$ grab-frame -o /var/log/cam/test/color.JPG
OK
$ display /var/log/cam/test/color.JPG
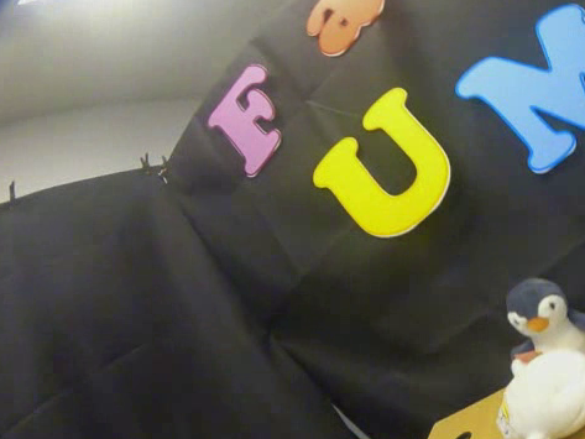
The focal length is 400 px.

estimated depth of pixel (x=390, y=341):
987 millimeters
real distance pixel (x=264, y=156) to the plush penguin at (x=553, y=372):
986 millimeters
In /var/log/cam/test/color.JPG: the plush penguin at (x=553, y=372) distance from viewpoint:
427 millimeters
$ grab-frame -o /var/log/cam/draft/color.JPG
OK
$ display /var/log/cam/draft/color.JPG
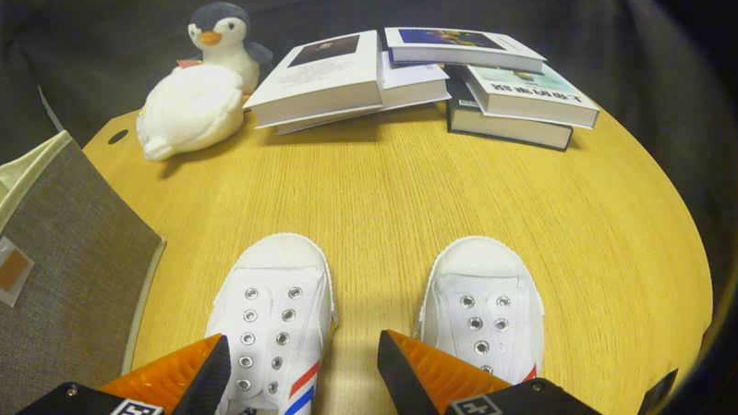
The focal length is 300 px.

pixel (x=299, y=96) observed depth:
314 millimeters
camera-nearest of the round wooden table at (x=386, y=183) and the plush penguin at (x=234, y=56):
the round wooden table
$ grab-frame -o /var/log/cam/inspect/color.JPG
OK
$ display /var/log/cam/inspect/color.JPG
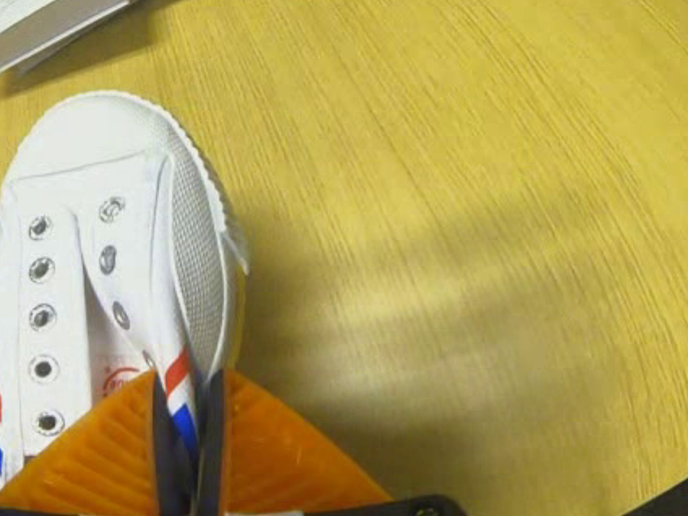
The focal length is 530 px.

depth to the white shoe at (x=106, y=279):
140 millimeters
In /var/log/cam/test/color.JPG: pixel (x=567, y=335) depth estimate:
491 millimeters
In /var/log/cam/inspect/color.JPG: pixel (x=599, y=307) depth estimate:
273 millimeters
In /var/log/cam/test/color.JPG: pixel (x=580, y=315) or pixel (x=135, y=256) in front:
pixel (x=580, y=315)
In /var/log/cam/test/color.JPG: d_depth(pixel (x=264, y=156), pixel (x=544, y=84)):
508 millimeters
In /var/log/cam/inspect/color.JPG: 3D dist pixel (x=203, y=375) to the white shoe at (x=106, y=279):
42 millimeters
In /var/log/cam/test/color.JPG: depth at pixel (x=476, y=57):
772 millimeters
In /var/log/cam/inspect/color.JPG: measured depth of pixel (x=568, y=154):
298 millimeters
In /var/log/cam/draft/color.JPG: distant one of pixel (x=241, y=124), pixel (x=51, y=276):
pixel (x=241, y=124)
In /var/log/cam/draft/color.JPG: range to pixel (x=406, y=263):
248 millimeters
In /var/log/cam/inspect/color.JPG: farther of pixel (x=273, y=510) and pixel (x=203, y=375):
pixel (x=203, y=375)
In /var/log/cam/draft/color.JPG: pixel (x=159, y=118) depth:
317 millimeters
